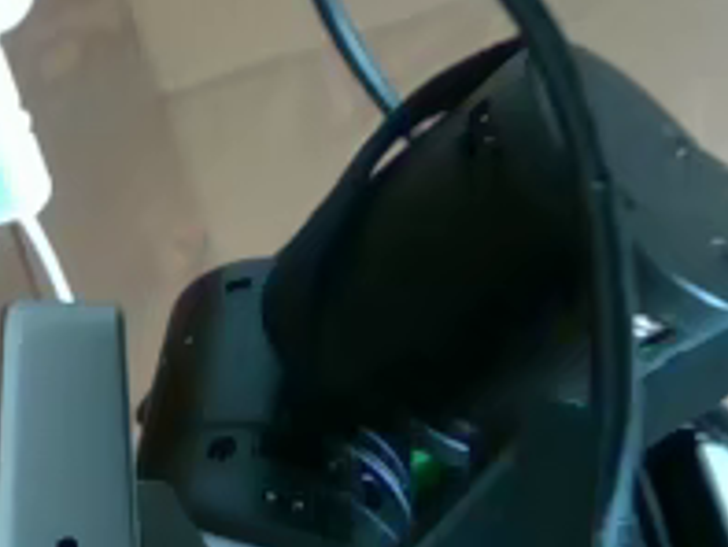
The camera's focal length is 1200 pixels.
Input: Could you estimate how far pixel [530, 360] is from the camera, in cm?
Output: I'd say 21.4 cm.
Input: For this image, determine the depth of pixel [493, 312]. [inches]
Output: Around 8.3 in.
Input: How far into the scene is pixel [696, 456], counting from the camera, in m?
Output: 0.302 m, roughly.
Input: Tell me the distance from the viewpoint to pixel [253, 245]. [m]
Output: Depth: 1.068 m.
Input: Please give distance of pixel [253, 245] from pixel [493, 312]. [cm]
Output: roughly 86.6 cm
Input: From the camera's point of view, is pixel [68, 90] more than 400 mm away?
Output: Yes.
